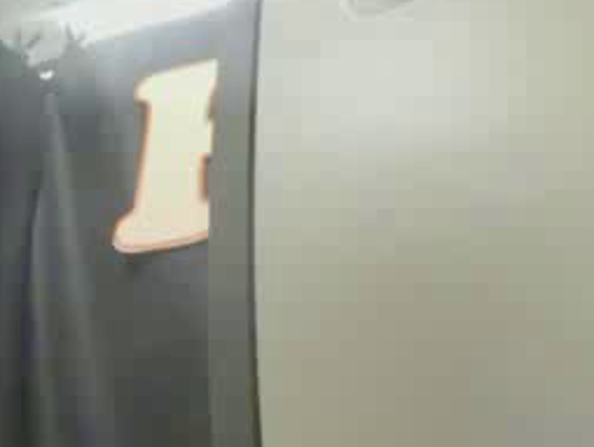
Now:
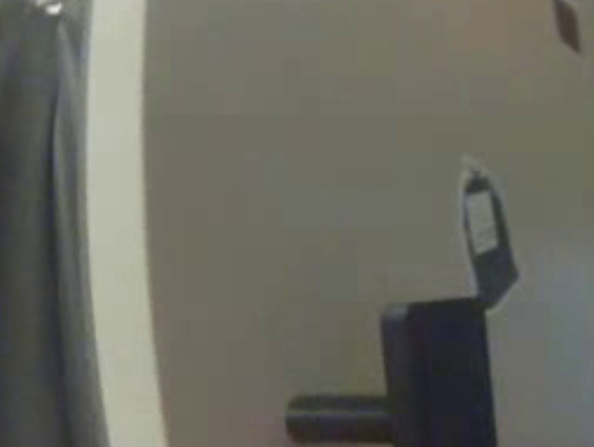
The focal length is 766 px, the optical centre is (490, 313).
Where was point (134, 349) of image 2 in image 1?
moved
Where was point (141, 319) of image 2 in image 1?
moved
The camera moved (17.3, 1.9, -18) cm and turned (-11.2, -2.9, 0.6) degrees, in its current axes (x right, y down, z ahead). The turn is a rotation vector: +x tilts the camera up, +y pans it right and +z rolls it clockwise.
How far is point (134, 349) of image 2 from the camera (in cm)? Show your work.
Match in image 1: it moved, so can't triangulate
Depth by eye ≈ 11.1 cm
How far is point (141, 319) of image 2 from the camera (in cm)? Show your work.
Match in image 1: it moved, so can't triangulate
Depth by eye ≈ 11.1 cm
